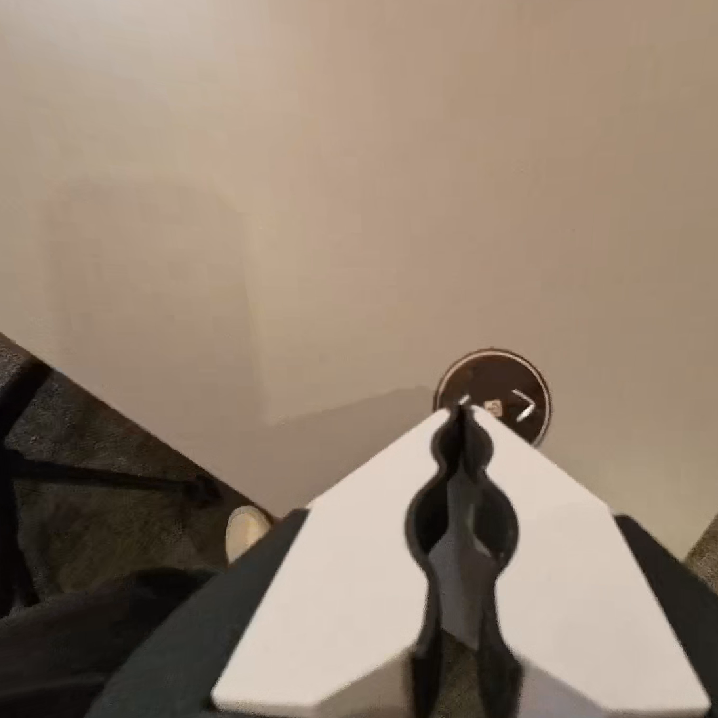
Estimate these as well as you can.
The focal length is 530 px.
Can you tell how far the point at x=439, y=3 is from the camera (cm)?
16.6 centimetres.
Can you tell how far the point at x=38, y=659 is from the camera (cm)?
32.4 centimetres.
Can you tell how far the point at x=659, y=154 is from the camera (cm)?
15.2 centimetres.
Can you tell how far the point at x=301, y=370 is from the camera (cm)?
15.8 centimetres.
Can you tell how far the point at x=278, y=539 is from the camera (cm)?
8.9 centimetres.
